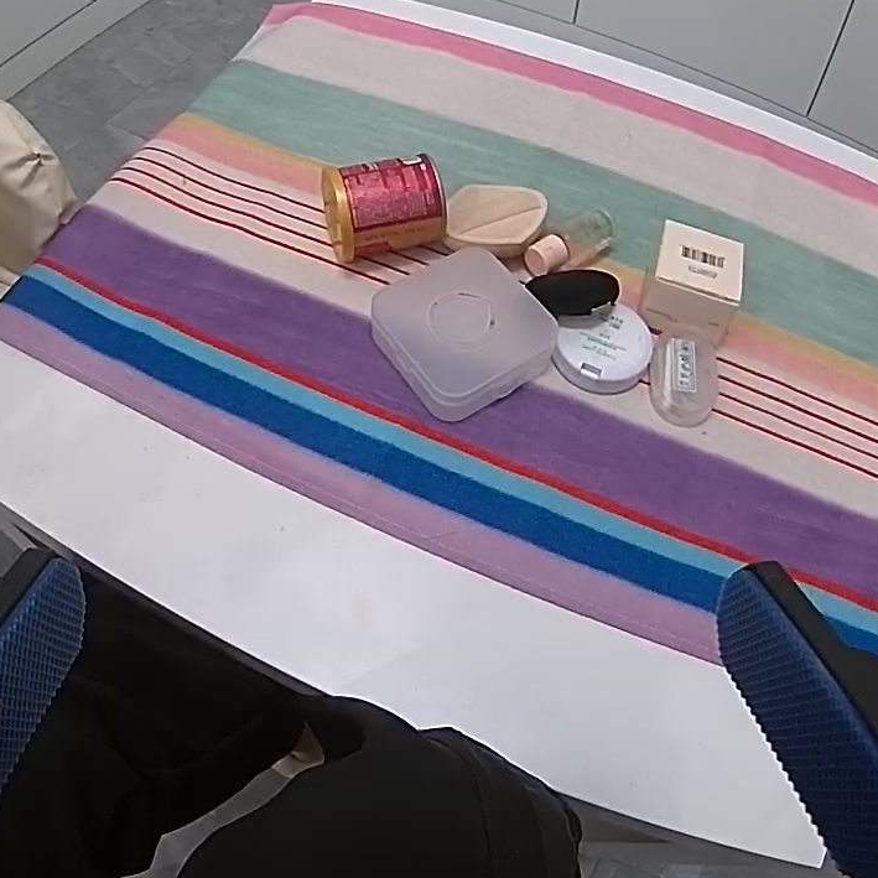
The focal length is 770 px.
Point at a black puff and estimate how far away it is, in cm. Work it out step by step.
Position in the image: (572, 294)
Endpoints: (534, 296), (620, 290)
Apparent span = √((620 − 534)² + (296 − 290)²) = 86 px
Real span ≈ 4.8 cm
Depth = focal length × real span ÷ apparent span = 770 × 4.8 ÷ 86 = 43.0 cm
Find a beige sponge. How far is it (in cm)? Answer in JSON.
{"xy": [492, 213], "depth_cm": 45.6}
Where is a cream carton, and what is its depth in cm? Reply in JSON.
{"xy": [696, 280], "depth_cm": 39.8}
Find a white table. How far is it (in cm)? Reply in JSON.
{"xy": [193, 566], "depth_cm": 34.5}
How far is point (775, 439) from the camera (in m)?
0.390
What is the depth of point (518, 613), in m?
0.335
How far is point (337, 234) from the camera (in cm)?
43.2
